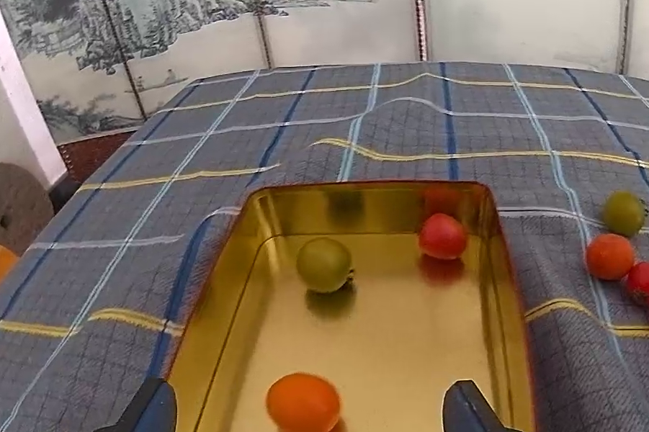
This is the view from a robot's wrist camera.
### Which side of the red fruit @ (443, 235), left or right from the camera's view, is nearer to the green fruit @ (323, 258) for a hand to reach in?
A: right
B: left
B: left

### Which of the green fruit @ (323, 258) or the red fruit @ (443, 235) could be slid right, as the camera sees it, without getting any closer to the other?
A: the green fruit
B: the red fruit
B: the red fruit

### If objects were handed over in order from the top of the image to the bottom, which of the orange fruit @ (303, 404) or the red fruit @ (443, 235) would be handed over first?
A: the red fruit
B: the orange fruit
A: the red fruit

